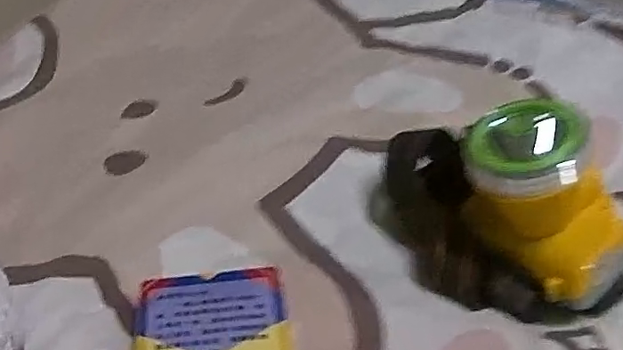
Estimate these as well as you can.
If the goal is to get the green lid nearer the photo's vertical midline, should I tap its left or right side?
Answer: right
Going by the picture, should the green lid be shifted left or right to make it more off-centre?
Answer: right
